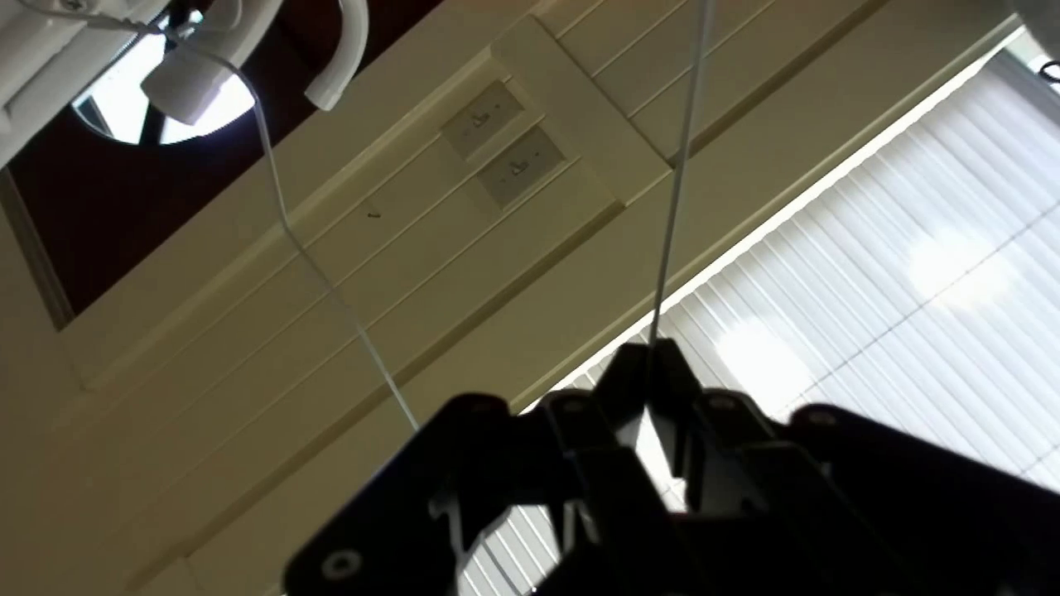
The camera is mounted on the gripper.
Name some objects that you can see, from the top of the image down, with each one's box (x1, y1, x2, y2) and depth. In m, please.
1. white curved tube: [306, 0, 369, 111], 0.392 m
2. white curved tube: [142, 0, 282, 125], 0.184 m
3. white vertical blind: [490, 52, 1060, 593], 0.723 m
4. light switch plate: [441, 81, 524, 160], 0.892 m
5. light switch plate: [477, 127, 564, 209], 0.863 m

